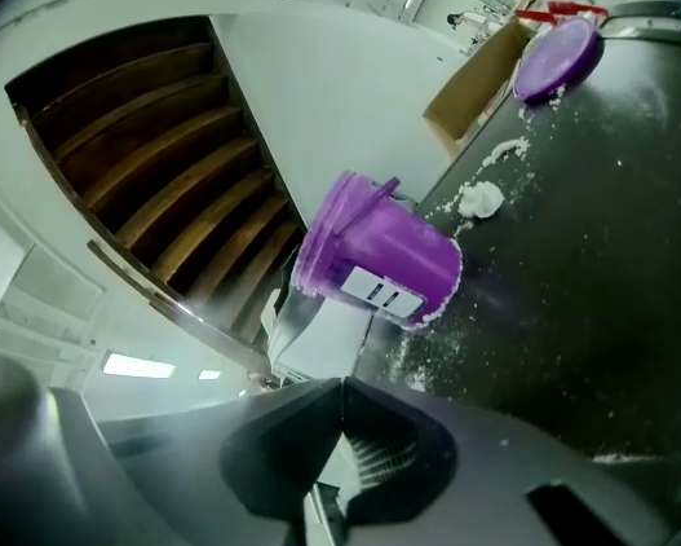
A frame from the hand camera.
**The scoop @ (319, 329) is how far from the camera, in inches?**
21 in

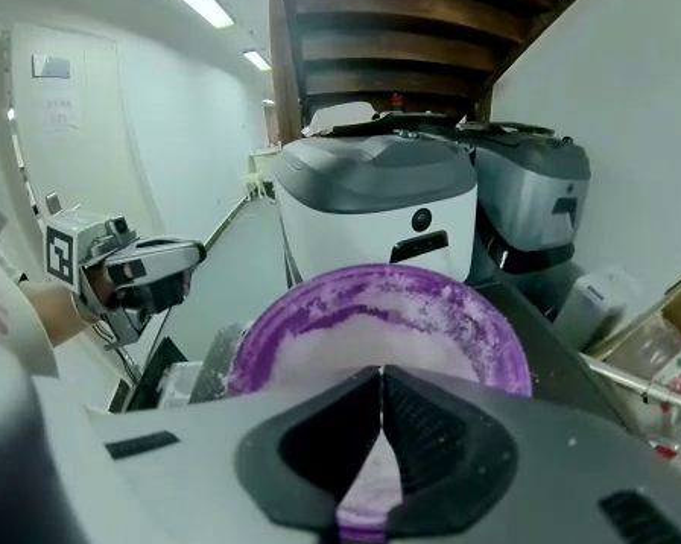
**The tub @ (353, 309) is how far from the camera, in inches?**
8 in

